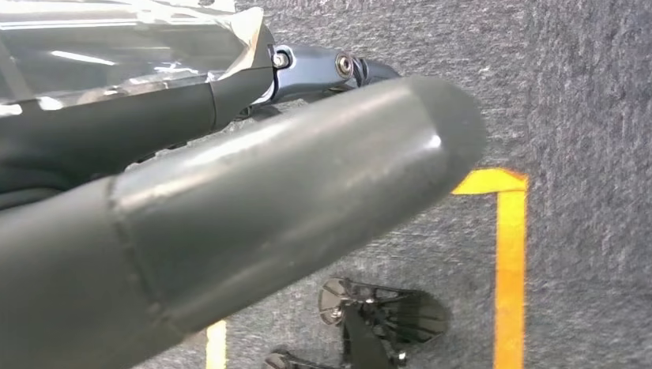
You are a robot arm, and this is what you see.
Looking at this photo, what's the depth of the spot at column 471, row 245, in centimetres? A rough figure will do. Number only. 32
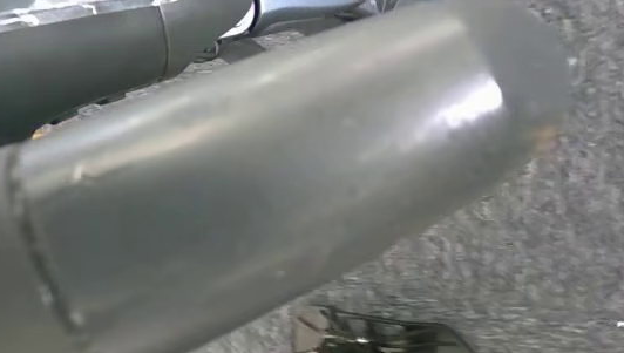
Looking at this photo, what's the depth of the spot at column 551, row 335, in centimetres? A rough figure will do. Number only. 32
